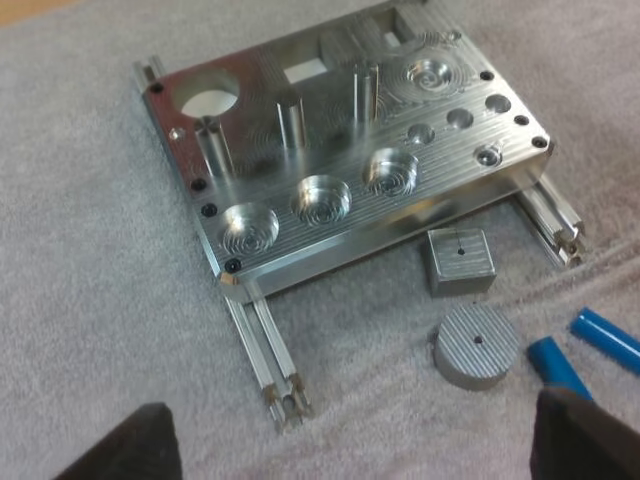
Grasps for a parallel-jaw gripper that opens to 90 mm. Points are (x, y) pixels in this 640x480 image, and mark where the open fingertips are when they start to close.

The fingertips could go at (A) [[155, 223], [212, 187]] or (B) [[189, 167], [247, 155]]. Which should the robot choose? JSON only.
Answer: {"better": "B", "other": "misses"}

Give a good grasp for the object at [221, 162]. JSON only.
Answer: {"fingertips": [[188, 162], [244, 146]]}

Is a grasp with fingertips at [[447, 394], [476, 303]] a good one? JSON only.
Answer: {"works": true}

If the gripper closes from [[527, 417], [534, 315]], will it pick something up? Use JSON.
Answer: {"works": false, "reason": "slips"}

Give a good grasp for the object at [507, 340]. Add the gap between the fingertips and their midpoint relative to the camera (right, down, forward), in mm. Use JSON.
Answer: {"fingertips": [[423, 324], [523, 378]], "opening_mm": 71, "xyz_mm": [91, 65, 399]}

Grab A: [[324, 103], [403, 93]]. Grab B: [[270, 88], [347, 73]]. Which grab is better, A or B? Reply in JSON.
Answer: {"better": "A", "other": "misses"}

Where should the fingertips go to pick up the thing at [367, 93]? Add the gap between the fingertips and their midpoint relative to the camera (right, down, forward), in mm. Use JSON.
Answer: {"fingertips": [[337, 100], [391, 101]], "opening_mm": 37, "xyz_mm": [22, -104, 420]}

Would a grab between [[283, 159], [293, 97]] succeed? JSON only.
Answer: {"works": true}

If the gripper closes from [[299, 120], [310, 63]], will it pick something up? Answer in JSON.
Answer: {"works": false, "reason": "finger_hits_object"}

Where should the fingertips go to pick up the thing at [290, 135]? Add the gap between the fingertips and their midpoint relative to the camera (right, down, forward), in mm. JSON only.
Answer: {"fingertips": [[264, 131], [320, 124]], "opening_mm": 38, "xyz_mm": [-27, -83, 410]}

